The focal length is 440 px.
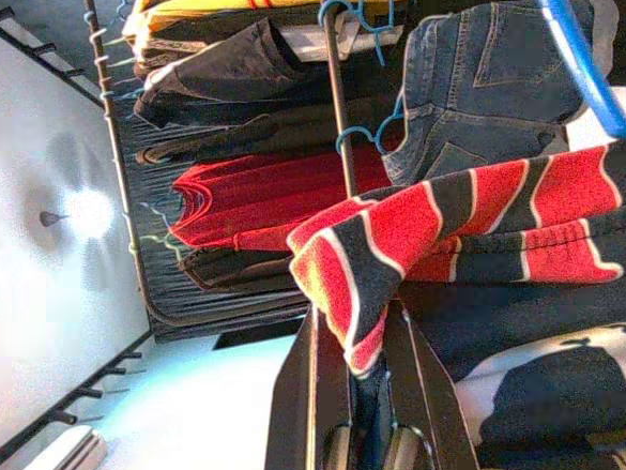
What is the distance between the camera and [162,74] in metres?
0.722

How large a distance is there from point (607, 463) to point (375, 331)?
0.220ft

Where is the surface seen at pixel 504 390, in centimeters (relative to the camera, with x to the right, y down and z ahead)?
(4.7, 3.8, 10.4)

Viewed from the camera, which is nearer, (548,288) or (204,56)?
(548,288)

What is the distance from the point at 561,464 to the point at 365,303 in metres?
0.064

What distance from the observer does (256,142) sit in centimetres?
77.5

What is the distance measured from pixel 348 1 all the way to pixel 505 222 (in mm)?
617

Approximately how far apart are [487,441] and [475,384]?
0.013 m

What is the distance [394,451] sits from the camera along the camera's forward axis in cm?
6.9

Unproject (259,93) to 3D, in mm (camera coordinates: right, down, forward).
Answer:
(-87, -232, 715)

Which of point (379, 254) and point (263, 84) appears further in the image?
point (263, 84)

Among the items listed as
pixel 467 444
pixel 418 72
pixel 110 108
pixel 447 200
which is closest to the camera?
pixel 467 444

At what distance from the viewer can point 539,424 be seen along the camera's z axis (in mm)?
99

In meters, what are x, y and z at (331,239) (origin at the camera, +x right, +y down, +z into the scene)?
(0.003, 0.001, 0.079)

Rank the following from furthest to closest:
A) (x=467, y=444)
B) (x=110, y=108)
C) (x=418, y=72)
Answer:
(x=110, y=108) → (x=418, y=72) → (x=467, y=444)

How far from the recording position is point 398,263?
0.268 ft

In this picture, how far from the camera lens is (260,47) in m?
0.662

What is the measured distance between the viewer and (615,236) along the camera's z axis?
11.4cm

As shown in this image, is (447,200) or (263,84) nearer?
(447,200)

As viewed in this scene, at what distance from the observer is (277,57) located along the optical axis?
66.8 centimetres

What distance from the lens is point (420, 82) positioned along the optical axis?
0.603 m

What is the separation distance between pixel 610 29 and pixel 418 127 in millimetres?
263

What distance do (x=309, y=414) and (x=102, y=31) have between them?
0.963 m
